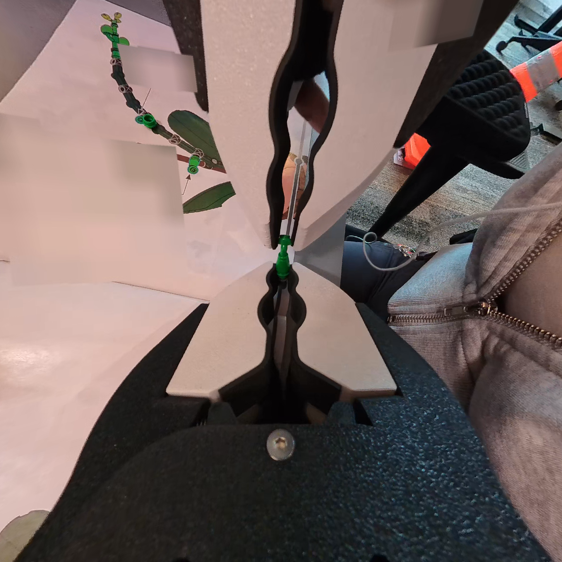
Prompt: If you stretched a string from point column 517, row 88 straight to point column 19, row 326, how long would it be, in centimetres? Roughly is fine. Reply in plain English.
Response: It's about 47 cm.

Prompt: If you stretched a string from point column 289, row 13 straight to point column 82, row 413, how long would it be, in centimetres? Roughly is fine. Reply in plain English.
Response: It's about 16 cm.

Prompt: If you stretched a string from point column 446, row 217 straight to point column 29, row 387, how long would it be, in centimetres? Roughly is fine. Reply in plain English.
Response: It's about 152 cm.

Prompt: Estimate the camera's range to point column 29, row 387. [centimetres] Roughly is fine. Reply in plain English.
Response: Estimated at 10 cm.

Prompt: Quick one: how much further out is point column 517, row 88 than point column 19, row 326, in centimetres? Roughly is fine. Reply in plain English.
Response: Estimated 15 cm.

Prompt: Is point column 289, row 13 further away from the camera than point column 82, row 413? Return a boolean.
Response: False

Prompt: How far into the scene is point column 354, row 413, counting from the camera, in centimetres? Roughly is fine. Reply in plain English.
Response: About 6 cm from the camera.

Prompt: camera to point column 446, row 217 distance pls
[centimetres] Roughly is fine. Reply in plain English.
Response: The camera is 121 cm from point column 446, row 217.

